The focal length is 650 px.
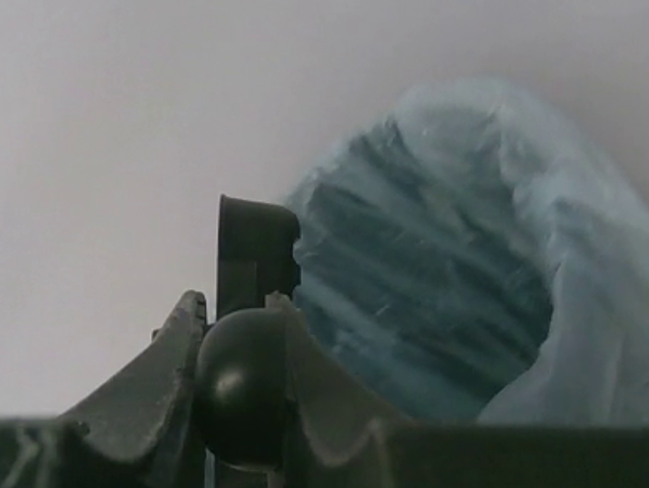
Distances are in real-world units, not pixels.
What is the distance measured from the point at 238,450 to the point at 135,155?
13.93 inches

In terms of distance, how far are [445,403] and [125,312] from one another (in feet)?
0.89

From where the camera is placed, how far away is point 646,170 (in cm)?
45.6

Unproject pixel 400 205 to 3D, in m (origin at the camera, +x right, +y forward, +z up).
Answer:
(0.039, 0.348, 0.020)

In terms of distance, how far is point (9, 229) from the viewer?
0.46 metres

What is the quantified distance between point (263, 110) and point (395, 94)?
81 millimetres

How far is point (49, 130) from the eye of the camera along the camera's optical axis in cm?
40.5

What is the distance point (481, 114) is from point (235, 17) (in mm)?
173

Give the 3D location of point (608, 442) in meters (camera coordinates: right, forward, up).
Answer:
(0.015, 0.036, -0.011)

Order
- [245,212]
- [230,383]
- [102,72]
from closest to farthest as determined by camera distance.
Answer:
[230,383] < [245,212] < [102,72]

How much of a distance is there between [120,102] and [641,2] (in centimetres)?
30.4

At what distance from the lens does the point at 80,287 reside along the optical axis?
19.99 inches

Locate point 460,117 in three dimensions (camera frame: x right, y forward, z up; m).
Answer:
(0.053, 0.263, 0.050)

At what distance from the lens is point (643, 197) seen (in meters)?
0.47

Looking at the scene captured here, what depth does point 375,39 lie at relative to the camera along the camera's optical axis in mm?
376

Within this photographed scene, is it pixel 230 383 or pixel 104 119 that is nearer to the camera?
pixel 230 383

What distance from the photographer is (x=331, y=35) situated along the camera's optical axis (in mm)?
373

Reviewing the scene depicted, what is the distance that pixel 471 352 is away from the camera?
0.41 m

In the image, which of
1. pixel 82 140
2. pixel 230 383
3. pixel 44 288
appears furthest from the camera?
pixel 44 288

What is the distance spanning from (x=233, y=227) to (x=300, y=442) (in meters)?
0.14

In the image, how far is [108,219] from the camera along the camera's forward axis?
1.503 feet

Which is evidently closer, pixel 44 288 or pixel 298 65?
pixel 298 65

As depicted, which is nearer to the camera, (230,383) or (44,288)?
(230,383)
